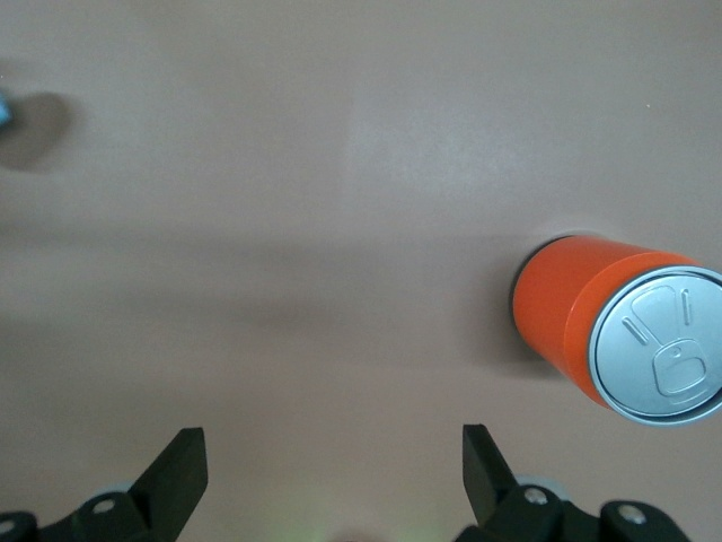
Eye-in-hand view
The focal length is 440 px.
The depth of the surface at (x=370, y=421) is 66cm.
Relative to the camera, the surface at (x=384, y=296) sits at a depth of 63cm.
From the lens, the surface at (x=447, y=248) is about 62cm away.
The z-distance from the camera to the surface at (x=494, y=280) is 62cm.
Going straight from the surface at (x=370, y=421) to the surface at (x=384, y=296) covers 20cm.
